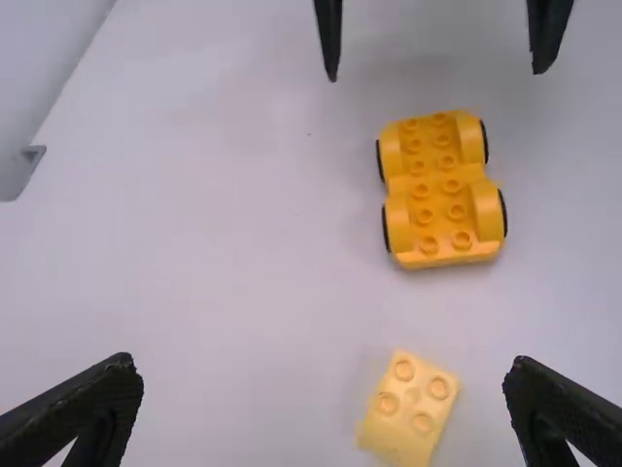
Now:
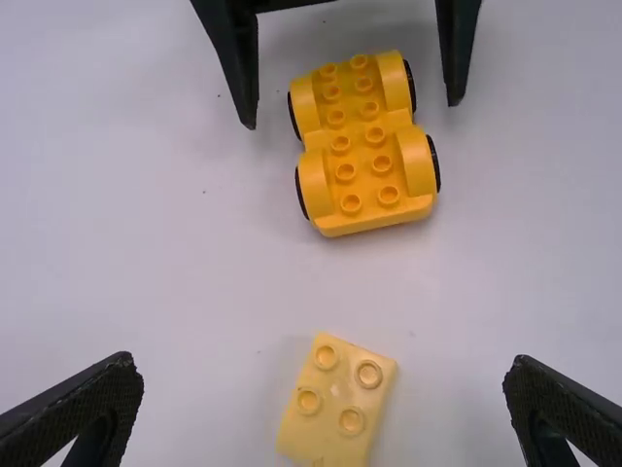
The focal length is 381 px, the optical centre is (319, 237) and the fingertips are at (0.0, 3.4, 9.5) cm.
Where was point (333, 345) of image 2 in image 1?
[410, 361]
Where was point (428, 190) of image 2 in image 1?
[496, 237]
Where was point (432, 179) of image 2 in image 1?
[501, 228]
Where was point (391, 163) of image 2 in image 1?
[465, 212]
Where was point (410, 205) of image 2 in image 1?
[480, 249]
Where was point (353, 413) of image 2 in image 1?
[424, 417]
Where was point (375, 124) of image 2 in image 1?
[452, 175]
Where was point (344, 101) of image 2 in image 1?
[425, 153]
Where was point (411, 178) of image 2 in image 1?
[482, 226]
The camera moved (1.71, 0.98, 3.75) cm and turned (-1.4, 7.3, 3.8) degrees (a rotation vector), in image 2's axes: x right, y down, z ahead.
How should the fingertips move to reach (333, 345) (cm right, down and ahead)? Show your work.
In image 1: (410, 361)
Lens distortion: small
Without the rotation = (410, 361) rotated by (1.4, -7.3, -3.8) degrees = (367, 344)
Disparity in x = 367 − 333 = 34 px
Pixels from centre = 367 − 319 = 48 px
Depth = (focal length × move right − pixels from centre × move ahead) / disparity = (381 × 1.71 − 48 × 3.75) / 34 = (651.51 − 180) / 34 = 471.51 / 34 = 13.9 cm
Right of the camera = (x − centre x) × depth / focal length = (333 − 319) × 13.9 / 381 = 0.5 cm
Down from the camera = (y − centre y) × depth / focal length = (345 − 237) × 13.9 / 381 = 3.9 cm
From the fingertips = (right, down, depth) − fingertips = (0.5, 3.9, 13.9) − (0.0, 3.4, 9.5) = (0.5, 0.5, 4.4) cm
Would closing now pinch that exact spot? no
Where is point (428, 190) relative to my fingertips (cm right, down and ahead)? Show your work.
In image 1: (496, 237)
Lens distortion: small
Without the rotation = (496, 237) rotated by (1.4, -7.3, -3.8) degrees = (439, 218)
Disparity in y = 218 − 190 = 28 px
Pixels from centre = 218 − 237 = -19 px
Depth = (focal length × move down − pixels from centre × move ahead) / disparity = (381 × 0.98 − (-19) × 3.75) / 28 = (373.38 − (-71.25)) / 28 = 444.63 / 28 = 15.9 cm
Right of the camera = (x − centre x) × depth / focal length = (428 − 319) × 15.9 / 381 = 4.5 cm
Down from the camera = (y − centre y) × depth / focal length = (190 − 237) × 15.9 / 381 = -2.0 cm
From the fingertips = (right, down, depth) − fingertips = (4.5, -2.0, 15.9) − (0.0, 3.4, 9.5) = (4.5, -5.4, 6.4) cm
Would closing now pinch that exact spot? no
